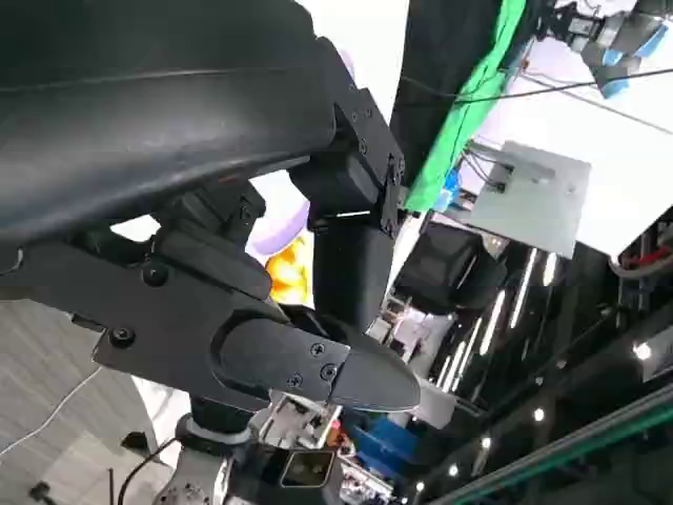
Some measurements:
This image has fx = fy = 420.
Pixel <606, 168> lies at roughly 2.13 m from the camera.
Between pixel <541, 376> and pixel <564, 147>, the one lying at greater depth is pixel <541, 376>.
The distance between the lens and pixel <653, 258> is 4.17 m.
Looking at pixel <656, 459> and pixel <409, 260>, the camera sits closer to pixel <409, 260>.
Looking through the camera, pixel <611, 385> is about 3.64 m away.
